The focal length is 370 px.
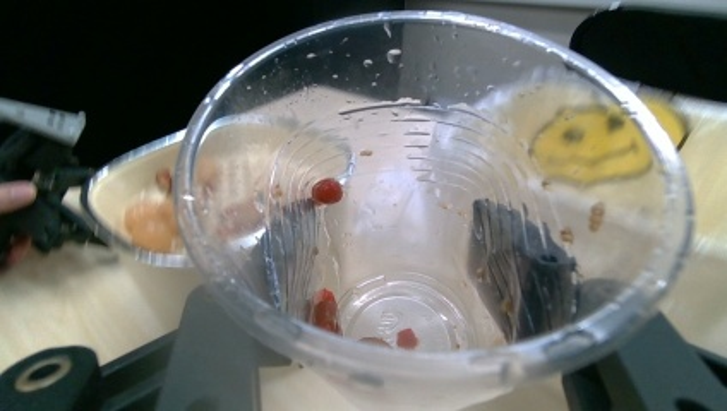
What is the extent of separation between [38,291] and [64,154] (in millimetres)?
128

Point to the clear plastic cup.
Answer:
[429,213]

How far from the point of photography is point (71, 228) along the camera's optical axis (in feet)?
1.053

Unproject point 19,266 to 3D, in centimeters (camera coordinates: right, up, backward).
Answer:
(-32.5, -5.8, -35.1)

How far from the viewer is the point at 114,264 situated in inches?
13.75

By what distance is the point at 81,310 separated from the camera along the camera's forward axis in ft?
1.015

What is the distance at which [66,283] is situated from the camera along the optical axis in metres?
0.333

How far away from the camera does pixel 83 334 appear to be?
0.291 meters

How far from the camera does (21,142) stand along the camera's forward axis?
0.312 metres

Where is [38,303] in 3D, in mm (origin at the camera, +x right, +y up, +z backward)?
(-276, -84, -315)

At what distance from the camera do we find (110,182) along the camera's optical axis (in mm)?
275

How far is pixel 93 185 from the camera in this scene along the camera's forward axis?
0.267 metres
